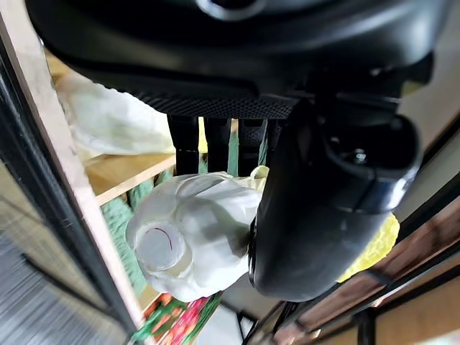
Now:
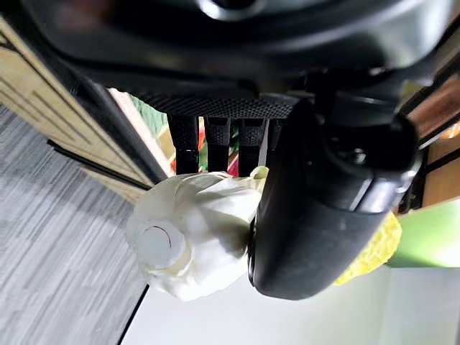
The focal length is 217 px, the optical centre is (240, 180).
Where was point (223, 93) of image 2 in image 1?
on the gripper
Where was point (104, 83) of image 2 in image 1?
on the gripper
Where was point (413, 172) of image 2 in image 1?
on the gripper
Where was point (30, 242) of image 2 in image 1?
out of view
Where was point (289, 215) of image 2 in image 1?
on the gripper
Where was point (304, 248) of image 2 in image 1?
on the gripper
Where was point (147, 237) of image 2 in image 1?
moved
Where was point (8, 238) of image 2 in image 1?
out of view
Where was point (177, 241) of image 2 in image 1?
moved
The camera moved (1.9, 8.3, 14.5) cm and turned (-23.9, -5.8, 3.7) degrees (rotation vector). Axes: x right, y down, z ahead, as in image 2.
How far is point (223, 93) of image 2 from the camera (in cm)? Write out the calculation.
Match in image 1: it moves with the camera, so can't triangulate
Depth by eye ~ 6.0 cm
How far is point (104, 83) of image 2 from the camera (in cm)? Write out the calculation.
Match in image 1: it moves with the camera, so can't triangulate
Depth by eye ~ 5.8 cm
